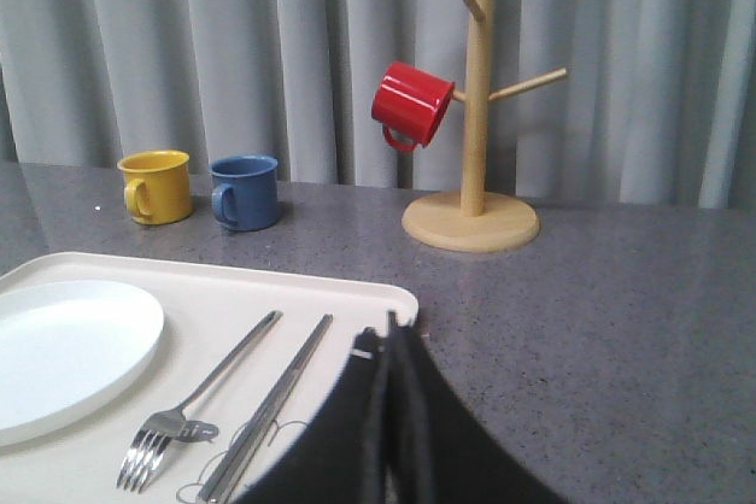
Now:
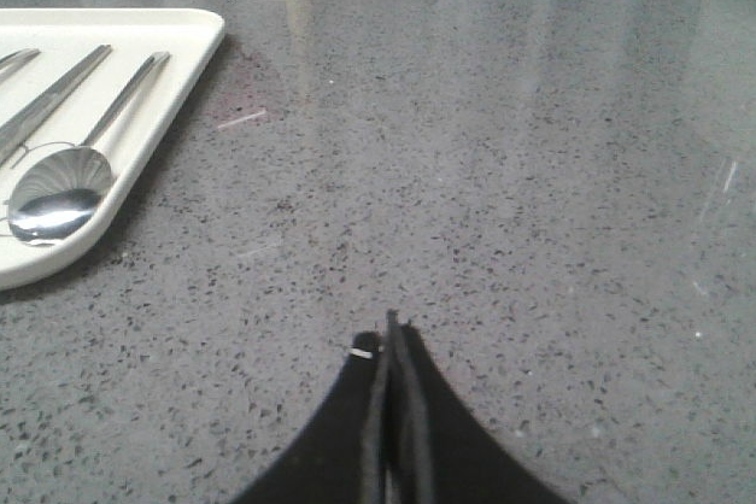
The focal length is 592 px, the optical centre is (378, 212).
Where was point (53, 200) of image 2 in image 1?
hidden
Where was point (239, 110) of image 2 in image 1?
hidden
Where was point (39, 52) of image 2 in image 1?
[281, 315]
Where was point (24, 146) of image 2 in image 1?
[276, 422]
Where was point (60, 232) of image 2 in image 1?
out of view
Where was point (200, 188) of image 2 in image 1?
hidden
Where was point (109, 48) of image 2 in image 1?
[331, 318]
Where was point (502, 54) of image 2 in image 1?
[654, 366]
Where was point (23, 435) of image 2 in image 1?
out of view
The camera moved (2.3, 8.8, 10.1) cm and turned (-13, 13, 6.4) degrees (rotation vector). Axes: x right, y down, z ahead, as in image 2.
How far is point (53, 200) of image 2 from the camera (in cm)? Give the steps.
Same point in image 1: hidden, so can't triangulate
Estimated depth ~ 22.4 cm
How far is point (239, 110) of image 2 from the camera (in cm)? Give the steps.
Same point in image 1: hidden, so can't triangulate
Estimated depth ~ 30.9 cm
